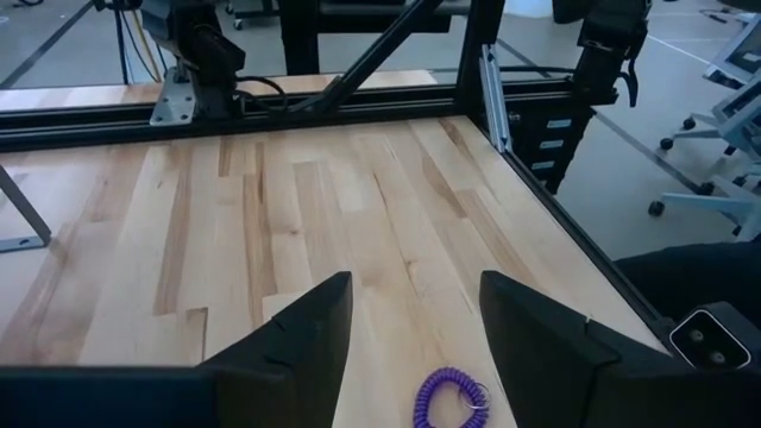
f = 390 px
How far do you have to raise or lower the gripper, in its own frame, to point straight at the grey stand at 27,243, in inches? It's 3.5 inches down in the gripper's frame.
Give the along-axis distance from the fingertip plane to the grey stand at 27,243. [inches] About 9.0 inches, forward only.
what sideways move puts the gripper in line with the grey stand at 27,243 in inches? About 13.5 inches left, I think.
